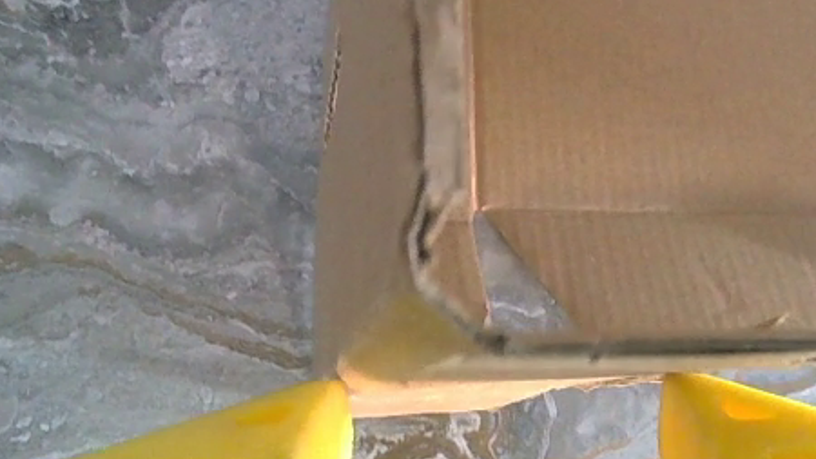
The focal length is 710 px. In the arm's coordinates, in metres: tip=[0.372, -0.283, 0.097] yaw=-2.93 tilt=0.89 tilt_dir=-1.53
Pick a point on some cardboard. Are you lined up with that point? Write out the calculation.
Cardboard: pixel (588, 185)
Where the gripper would land if it went straight down: (429, 440)
Gap right in the image: about 0.039 m
Gap up in the image: about 0.064 m
Image right, in the arm's axes = (cos(yaw), sin(yaw)) = (cos(-2.93), sin(-2.93)) = (-0.978, -0.210)
Image up, in the arm's axes = (-sin(yaw), cos(yaw)) = (0.210, -0.978)
Move = gap right * image right + gap up * image up = 0.039 * (-0.978, -0.210) + 0.064 * (0.210, -0.978) = (-0.025, -0.071) m
Goal = tip + move = (0.372, -0.283) + (-0.025, -0.071) = (0.347, -0.354) m
Length of the move = sqrt((-0.025)^2 + (-0.071)^2) = 0.075 m
Lined up (within 0.02 m)? 0.075 >= 0.02, so no
